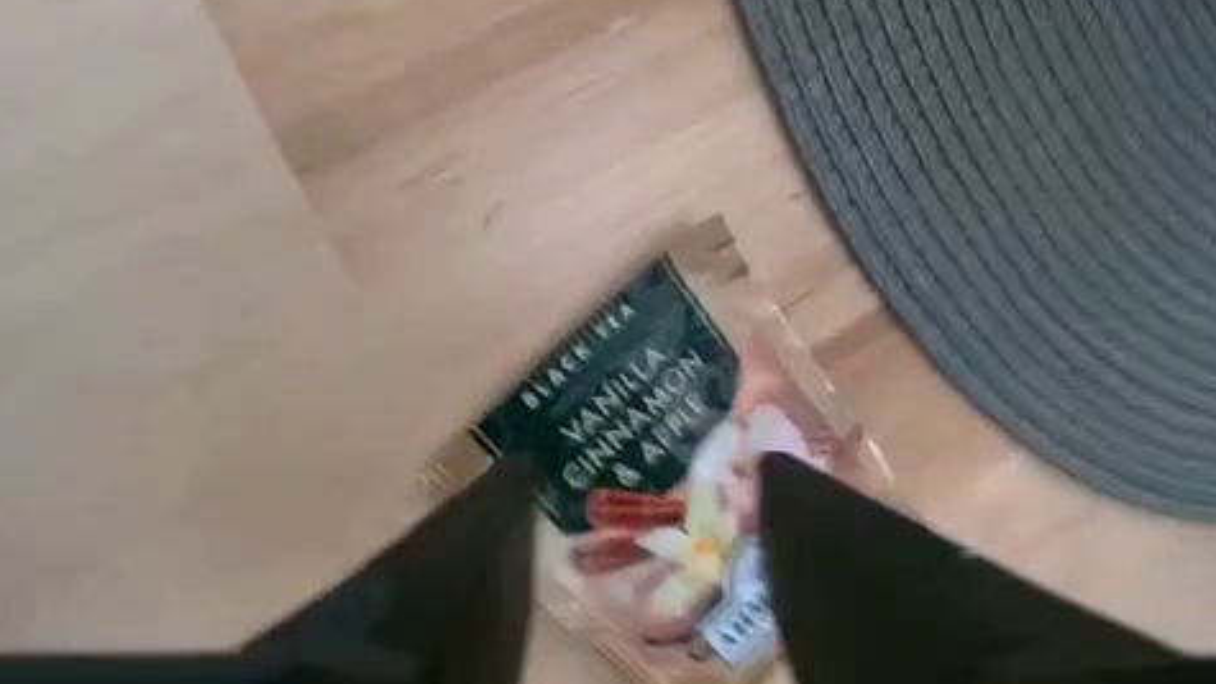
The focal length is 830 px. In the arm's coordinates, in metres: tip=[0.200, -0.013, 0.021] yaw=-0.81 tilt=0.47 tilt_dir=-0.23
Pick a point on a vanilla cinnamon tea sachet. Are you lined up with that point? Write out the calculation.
Vanilla cinnamon tea sachet: pixel (648, 477)
Going straight down, the gripper lands at: (573, 454)
Error right in the picture ≈ 0.012 m
Error up in the picture ≈ -0.005 m
Picture right, in the arm's axes = (cos(yaw), sin(yaw)) = (cos(-0.81), sin(-0.81)) = (0.689, -0.724)
Picture up, in the arm's axes = (-sin(yaw), cos(yaw)) = (0.724, 0.689)
Move = error right × picture right + error up × picture up = 0.012 × (0.689, -0.724) + (-0.005) × (0.724, 0.689) = (0.005, -0.012) m
Goal = tip + move = (0.200, -0.013) + (0.005, -0.012) = (0.205, -0.025) m
Distance to move = √(0.005² + (-0.012)²) = 0.013 m
Lined up (within 0.02 m)? 0.013 < 0.02, so yes
